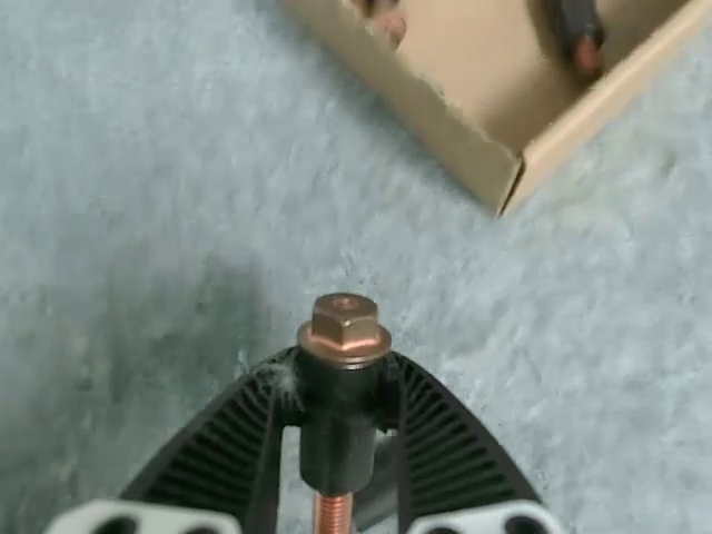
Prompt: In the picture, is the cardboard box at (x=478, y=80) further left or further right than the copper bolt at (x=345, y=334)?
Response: Right.

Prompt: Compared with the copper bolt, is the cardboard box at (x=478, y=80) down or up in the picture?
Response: Up.

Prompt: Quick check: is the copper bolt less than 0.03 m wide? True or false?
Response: True.

